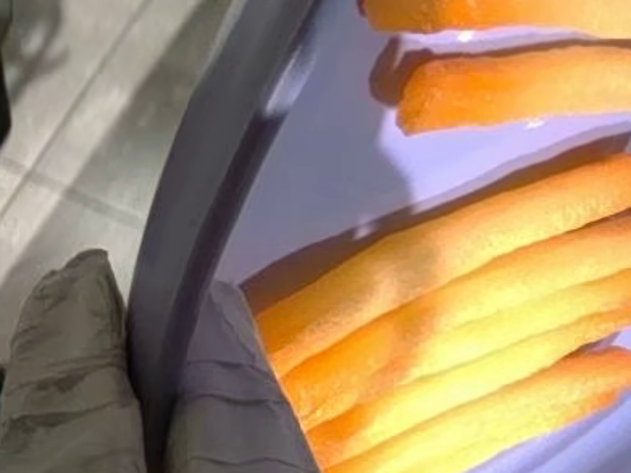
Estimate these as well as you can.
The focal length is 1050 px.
(1) distance camera the surface at (580,318)
Solution: about 0.192 m
(2) Can you tell how far the surface at (454,207) is from the camera?
Solution: about 0.168 m
(3) Give the depth of the surface at (423,286) relative to the camera.
Solution: about 0.165 m
(4) Does the surface at (512,99) sit beyond the 0.3 m mark from the camera?
Solution: nope
(5) What is the true 3D distance from the surface at (91,188) to the surface at (423,286)?
Solution: about 1.291 m
(6) Which lies at the greater depth: the surface at (578,155) or the surface at (91,188)?
Solution: the surface at (91,188)
